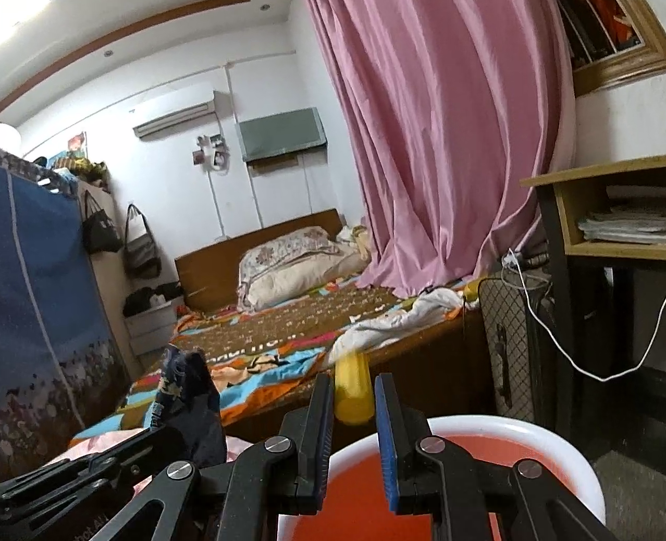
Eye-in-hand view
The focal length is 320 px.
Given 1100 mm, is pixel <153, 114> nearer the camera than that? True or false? false
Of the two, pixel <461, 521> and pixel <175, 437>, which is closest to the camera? pixel <461, 521>
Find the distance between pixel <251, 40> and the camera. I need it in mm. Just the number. 2535
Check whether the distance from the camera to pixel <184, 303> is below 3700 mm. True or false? true
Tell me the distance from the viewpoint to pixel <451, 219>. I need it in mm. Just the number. 980
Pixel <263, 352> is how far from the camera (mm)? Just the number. 1028
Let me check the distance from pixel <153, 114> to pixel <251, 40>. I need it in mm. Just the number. 1226
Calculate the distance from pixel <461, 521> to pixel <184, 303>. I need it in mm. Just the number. 2599
